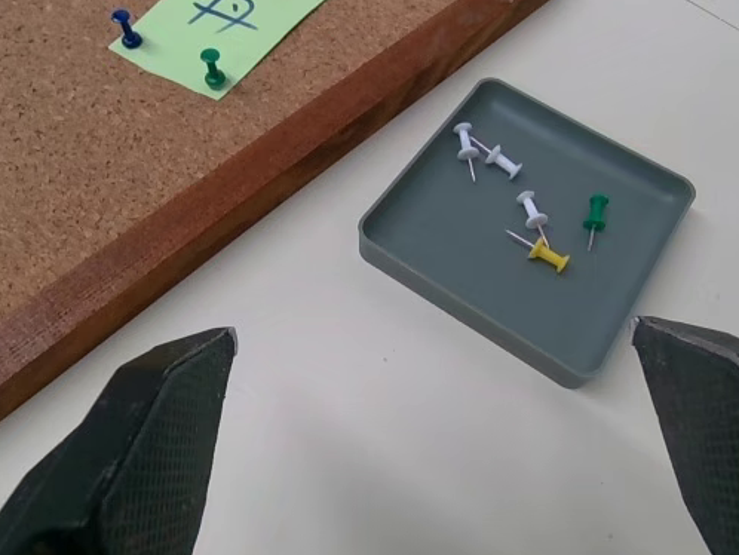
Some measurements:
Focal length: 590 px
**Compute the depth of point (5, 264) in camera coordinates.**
It's roughly 180 millimetres from the lens.

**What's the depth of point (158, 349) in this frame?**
Maybe 85 millimetres.

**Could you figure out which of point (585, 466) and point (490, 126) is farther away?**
Point (490, 126) is further away.

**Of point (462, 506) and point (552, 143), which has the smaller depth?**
That's point (462, 506).

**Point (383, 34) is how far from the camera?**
I'd estimate 233 millimetres.

